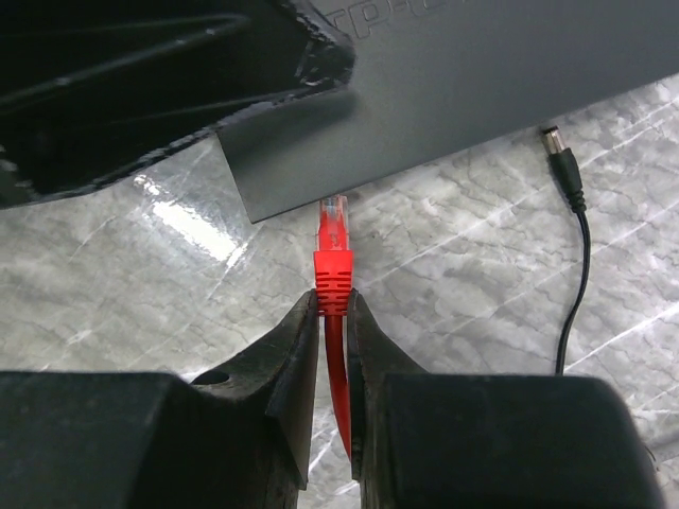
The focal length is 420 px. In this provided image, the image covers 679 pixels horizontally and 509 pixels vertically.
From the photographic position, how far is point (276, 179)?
0.139 metres

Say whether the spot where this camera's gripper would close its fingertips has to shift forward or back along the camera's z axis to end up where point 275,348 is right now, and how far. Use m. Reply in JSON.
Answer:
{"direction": "back", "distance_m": 0.055}

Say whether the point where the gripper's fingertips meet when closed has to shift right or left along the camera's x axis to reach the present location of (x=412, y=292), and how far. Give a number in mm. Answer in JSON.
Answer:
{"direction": "right", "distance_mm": 32}

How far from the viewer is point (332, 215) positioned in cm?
14.5

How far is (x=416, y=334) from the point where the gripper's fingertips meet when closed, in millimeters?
45

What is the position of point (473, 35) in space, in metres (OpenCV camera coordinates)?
(0.040, -0.069, 0.132)

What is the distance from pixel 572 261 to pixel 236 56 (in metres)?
0.150

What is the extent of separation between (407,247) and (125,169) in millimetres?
108

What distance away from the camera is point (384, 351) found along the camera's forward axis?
9.3 cm

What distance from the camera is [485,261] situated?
170mm

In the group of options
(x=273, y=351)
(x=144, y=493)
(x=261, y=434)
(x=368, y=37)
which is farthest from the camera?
(x=368, y=37)

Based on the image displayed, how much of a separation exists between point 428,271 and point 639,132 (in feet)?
0.331

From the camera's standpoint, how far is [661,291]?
175mm

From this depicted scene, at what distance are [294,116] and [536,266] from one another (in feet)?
0.372

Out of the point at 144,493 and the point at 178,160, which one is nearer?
the point at 144,493

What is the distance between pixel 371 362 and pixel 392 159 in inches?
3.00

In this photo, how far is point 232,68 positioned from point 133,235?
0.331ft

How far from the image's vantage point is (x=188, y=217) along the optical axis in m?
0.164

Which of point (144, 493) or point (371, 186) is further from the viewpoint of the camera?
point (371, 186)

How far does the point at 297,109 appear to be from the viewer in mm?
134

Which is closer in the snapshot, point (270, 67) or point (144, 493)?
point (144, 493)

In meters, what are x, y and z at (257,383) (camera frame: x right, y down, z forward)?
(-0.016, 0.023, 0.072)

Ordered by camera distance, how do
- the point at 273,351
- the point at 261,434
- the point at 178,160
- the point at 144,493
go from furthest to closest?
the point at 178,160 > the point at 273,351 > the point at 261,434 > the point at 144,493

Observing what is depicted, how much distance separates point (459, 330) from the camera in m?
0.174

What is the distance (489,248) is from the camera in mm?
170

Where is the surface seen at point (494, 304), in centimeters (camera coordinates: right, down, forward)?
(6.1, 2.2, 17.3)

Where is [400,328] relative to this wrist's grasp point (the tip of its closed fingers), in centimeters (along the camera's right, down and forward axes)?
(2.7, 1.3, 2.4)
